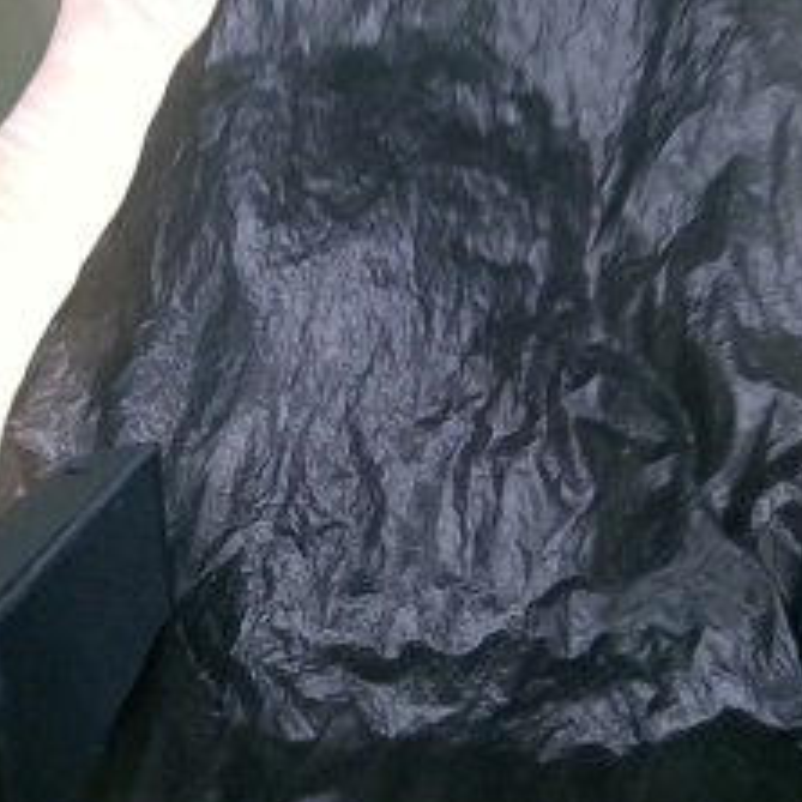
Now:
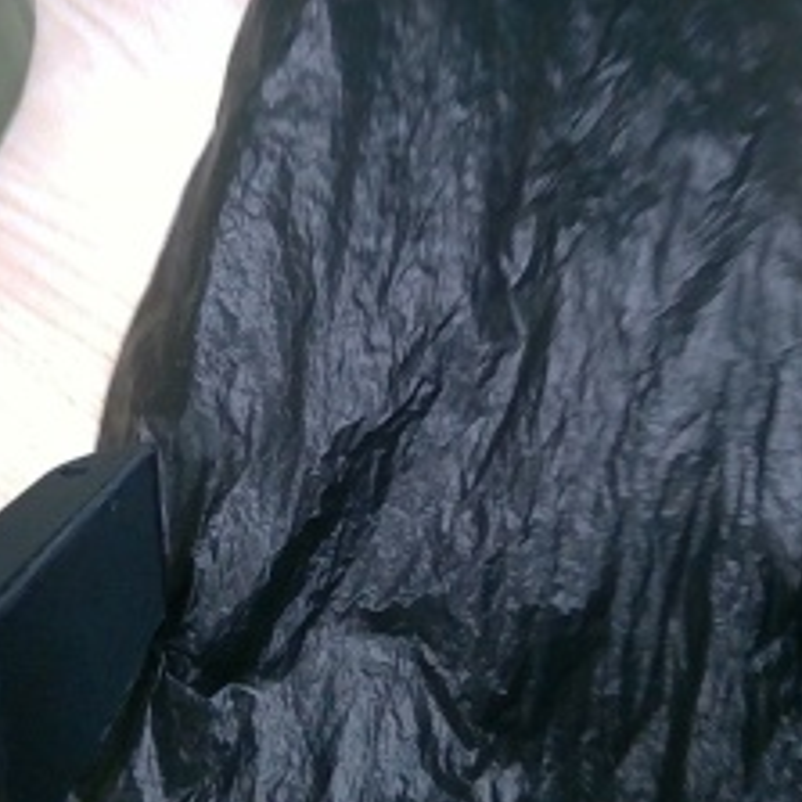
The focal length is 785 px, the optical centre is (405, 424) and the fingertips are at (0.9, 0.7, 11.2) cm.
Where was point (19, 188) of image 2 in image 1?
[34, 135]
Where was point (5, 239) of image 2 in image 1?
[17, 178]
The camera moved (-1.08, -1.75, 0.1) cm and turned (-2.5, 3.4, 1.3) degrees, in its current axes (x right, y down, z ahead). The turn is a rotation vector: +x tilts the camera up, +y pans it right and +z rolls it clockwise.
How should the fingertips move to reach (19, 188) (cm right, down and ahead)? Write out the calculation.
Match in image 1: (34, 135)
Lens distortion: small
With the camera's turn undone = (34, 135) rotated by (2.5, -3.4, -1.3) degrees = (-39, 95)
Shift in y = 95 - 188 = -93 px
Pixels from centre = 95 - 424 = -329 px
Depth = (focal length * move down - pixels from centre * move ahead) / shift = (785 * (-1.75) - (-329) * 0.1) / (-93) = (-1373.75 - (-32.9)) / (-93) = -1340.85 / (-93) = 14.4 cm
Right of the camera = (x - centre x) * depth / focal length = (19 - 405) * 14.4 / 785 = -7.1 cm
Down from the camera = (y - centre y) * depth / focal length = (188 - 424) * 14.4 / 785 = -4.3 cm
Offset = (right, down, depth) - fingertips = (-7.1, -4.3, 14.4) - (0.9, 0.7, 11.2) = (-8.0, -5.0, 3.2) cm
Between the fingers? no
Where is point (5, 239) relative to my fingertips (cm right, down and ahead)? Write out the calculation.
Match in image 1: (17, 178)
Lens distortion: small
With the camera's turn undone = (17, 178) rotated by (2.5, -3.4, -1.3) degrees = (-55, 141)
Shift in y = 141 - 239 = -98 px
Pixels from centre = 141 - 424 = -283 px
Depth = (focal length * move down - pixels from centre * move ahead) / shift = (785 * (-1.75) - (-283) * 0.1) / (-98) = (-1373.75 - (-28.3)) / (-98) = -1345.45 / (-98) = 13.7 cm
Right of the camera = (x - centre x) * depth / focal length = (5 - 405) * 13.7 / 785 = -7.0 cm
Down from the camera = (y - centre y) * depth / focal length = (239 - 424) * 13.7 / 785 = -3.2 cm
Offset = (right, down, depth) - fingertips = (-7.0, -3.2, 13.7) - (0.9, 0.7, 11.2) = (-7.9, -3.9, 2.5) cm
Between the fingers? no
